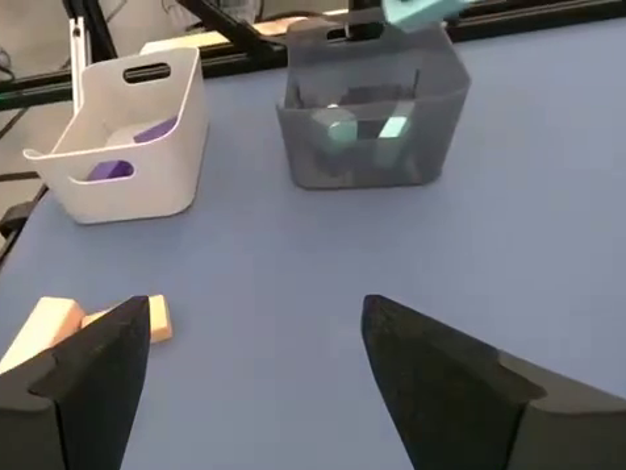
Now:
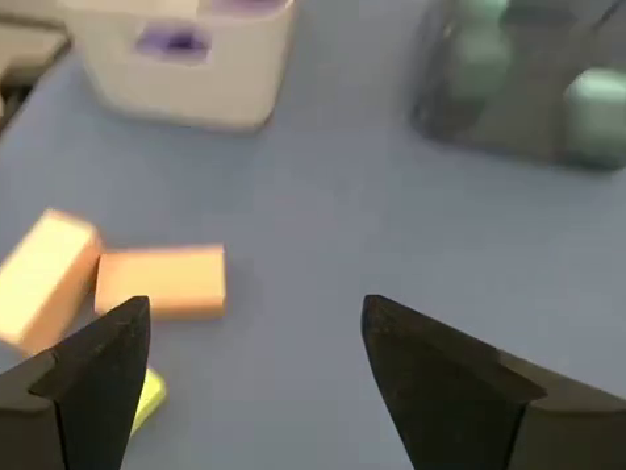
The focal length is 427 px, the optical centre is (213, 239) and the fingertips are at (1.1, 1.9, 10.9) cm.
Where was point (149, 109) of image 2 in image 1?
[106, 217]
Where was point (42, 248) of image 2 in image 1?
[40, 319]
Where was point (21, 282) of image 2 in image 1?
[29, 342]
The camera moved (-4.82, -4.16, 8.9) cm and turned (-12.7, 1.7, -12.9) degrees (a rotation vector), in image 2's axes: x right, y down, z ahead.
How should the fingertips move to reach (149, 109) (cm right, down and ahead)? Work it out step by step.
Match in image 1: (106, 217)
Lens distortion: small
With the camera's turn undone = (106, 217) rotated by (12.7, -1.7, 12.9) degrees = (107, 93)
Shift in x = 107 - 149 = -42 px
Pixels from centre = 107 - 213 = -106 px
Depth = (focal length * move right - pixels from centre * move ahead) / shift = (427 * (-4.82) - (-106) * 8.9) / (-42) = (-2058.14 - (-943.4)) / (-42) = -1114.74 / (-42) = 26.5 cm
Right of the camera = (x - centre x) * depth / focal length = (149 - 213) * 26.5 / 427 = -4.0 cm
Down from the camera = (y - centre y) * depth / focal length = (109 - 239) * 26.5 / 427 = -8.1 cm
Offset = (right, down, depth) - fingertips = (-4.0, -8.1, 26.5) - (1.1, 1.9, 10.9) = (-5.1, -10.0, 15.6) cm
Would the fingertips close on that exact spot? no
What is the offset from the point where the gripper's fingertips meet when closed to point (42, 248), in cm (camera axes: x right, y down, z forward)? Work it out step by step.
Match in image 1: (40, 319)
Lens distortion: small
With the camera's turn undone = (40, 319) rotated by (12.7, -1.7, 12.9) degrees = (23, 182)
Shift in y = 182 - 248 = -66 px
Pixels from centre = 182 - 239 = -57 px
Depth = (focal length * move down - pixels from centre * move ahead) / shift = (427 * (-4.16) - (-57) * 8.9) / (-66) = (-1776.32 - (-507.3)) / (-66) = -1269.02 / (-66) = 19.2 cm
Right of the camera = (x - centre x) * depth / focal length = (42 - 213) * 19.2 / 427 = -7.7 cm
Down from the camera = (y - centre y) * depth / focal length = (248 - 239) * 19.2 / 427 = 0.4 cm
Offset = (right, down, depth) - fingertips = (-7.7, 0.4, 19.2) - (1.1, 1.9, 10.9) = (-8.8, -1.5, 8.3) cm
Would the fingertips close on that exact spot? no
